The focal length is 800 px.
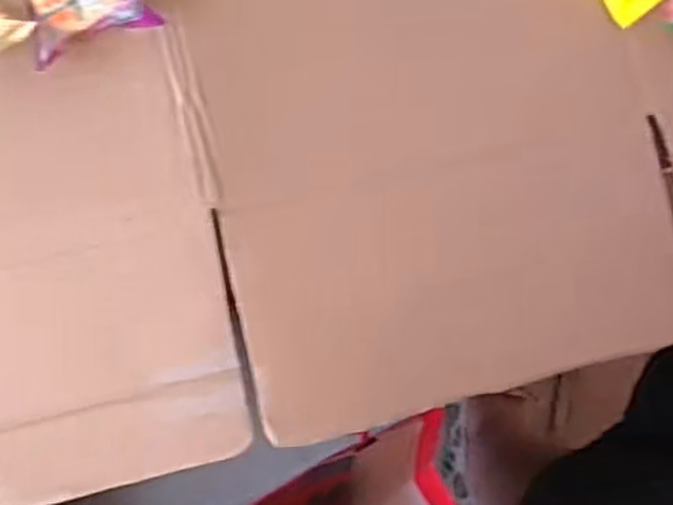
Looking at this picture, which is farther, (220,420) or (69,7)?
(220,420)

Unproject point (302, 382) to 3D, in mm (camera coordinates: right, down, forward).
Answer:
(-16, 61, 373)

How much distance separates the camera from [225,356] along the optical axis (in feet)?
1.211

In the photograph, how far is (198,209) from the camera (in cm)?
35.4

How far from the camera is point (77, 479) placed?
1.173 ft

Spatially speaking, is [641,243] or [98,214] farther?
[641,243]

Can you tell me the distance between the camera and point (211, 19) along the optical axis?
0.364 m

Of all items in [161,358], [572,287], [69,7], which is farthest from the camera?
[572,287]

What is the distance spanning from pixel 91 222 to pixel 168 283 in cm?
4.4

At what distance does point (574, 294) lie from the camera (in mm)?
407

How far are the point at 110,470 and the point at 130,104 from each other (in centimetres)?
16.7

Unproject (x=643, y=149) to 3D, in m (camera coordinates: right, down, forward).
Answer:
(0.151, -0.051, 0.408)

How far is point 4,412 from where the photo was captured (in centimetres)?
35.1

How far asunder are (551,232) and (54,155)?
24.2cm

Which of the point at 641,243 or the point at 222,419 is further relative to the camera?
the point at 641,243

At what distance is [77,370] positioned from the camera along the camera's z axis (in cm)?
35.9

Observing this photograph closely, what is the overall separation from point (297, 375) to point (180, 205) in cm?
9.6

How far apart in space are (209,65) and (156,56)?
0.080 ft

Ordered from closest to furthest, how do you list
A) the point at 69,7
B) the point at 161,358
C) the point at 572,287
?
the point at 69,7 < the point at 161,358 < the point at 572,287

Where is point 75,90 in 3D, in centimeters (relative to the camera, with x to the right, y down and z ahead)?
(-11.7, -7.2, 34.6)

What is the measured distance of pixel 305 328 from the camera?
0.379 meters

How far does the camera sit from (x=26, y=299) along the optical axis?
0.346m

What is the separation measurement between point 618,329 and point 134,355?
9.20 inches
